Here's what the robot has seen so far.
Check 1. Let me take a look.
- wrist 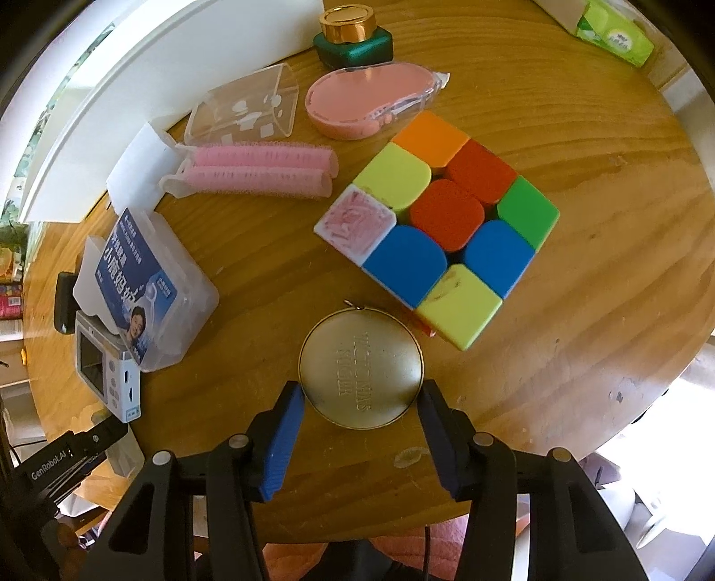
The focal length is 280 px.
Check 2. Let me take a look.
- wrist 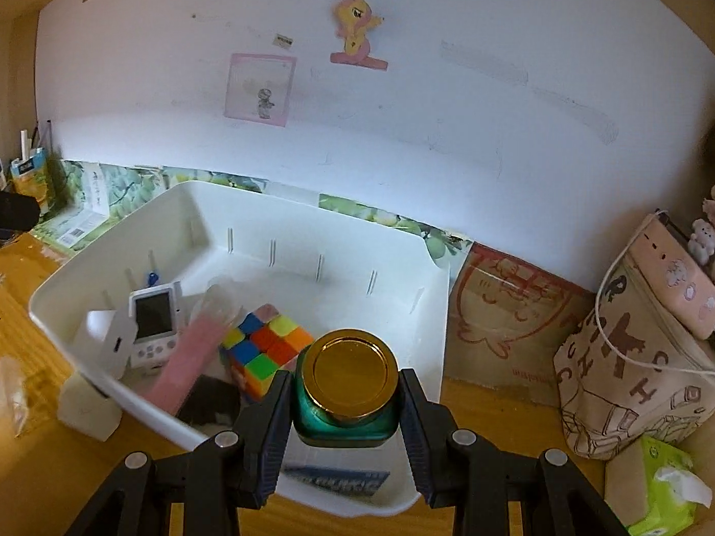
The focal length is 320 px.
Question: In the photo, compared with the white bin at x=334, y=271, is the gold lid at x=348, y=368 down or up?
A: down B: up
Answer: A

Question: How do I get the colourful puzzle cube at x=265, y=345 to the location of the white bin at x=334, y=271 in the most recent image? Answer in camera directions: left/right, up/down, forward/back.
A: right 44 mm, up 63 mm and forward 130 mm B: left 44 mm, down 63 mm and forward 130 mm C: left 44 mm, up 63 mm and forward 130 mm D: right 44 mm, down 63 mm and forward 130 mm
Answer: A

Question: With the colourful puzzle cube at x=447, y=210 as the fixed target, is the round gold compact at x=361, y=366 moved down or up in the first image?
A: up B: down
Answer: A

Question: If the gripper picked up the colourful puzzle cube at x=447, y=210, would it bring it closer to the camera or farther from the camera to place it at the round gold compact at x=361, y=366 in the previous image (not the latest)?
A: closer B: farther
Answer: B

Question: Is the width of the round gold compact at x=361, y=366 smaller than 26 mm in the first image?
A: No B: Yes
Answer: A

